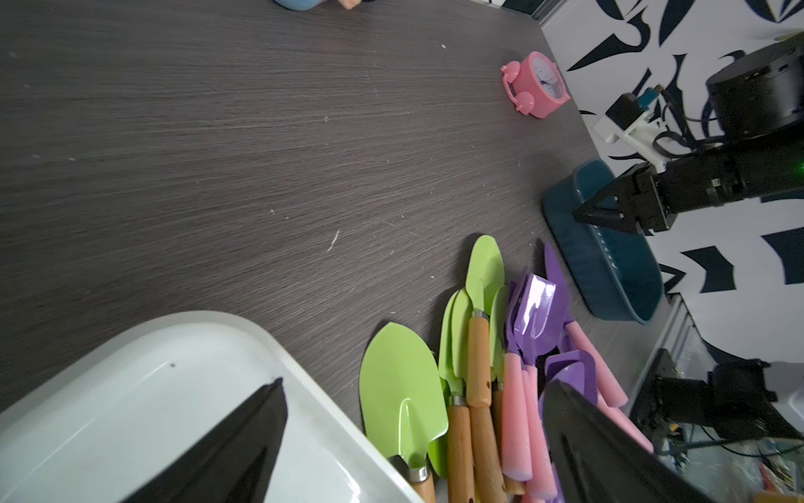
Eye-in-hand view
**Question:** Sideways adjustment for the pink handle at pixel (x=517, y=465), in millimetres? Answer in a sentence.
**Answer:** That's 91 mm right.

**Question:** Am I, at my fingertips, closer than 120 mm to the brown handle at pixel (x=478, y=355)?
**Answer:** no

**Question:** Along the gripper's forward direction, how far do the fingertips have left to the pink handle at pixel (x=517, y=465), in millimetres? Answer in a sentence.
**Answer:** The pink handle at pixel (x=517, y=465) is 69 mm ahead.

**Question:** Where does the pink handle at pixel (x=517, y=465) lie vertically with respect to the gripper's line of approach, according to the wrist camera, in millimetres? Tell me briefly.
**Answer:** Around 175 mm down, I think.

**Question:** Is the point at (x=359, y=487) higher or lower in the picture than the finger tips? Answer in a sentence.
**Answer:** The point at (x=359, y=487) is lower in the picture.

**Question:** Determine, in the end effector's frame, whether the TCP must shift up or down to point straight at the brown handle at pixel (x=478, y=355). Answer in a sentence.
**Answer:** For pointing at the brown handle at pixel (x=478, y=355), the required vertical shift in gripper coordinates is down.

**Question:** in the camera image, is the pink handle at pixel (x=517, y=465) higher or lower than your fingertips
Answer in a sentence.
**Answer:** The pink handle at pixel (x=517, y=465) is lower in the camera image.

